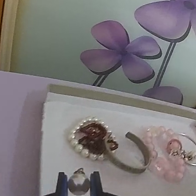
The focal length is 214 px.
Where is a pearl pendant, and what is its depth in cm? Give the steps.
Pixel: (77, 184)
Edge pixels: (72, 174), (84, 194)
Apparent span = √((84 − 72)² + (194 − 174)²) = 23 px
Actual span ≈ 1.4 cm
Depth = focal length × actual span / apparent span = 214 × 1.4 / 23 = 13.0 cm
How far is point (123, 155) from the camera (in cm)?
26.8
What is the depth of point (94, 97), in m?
0.323
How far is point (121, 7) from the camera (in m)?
0.575
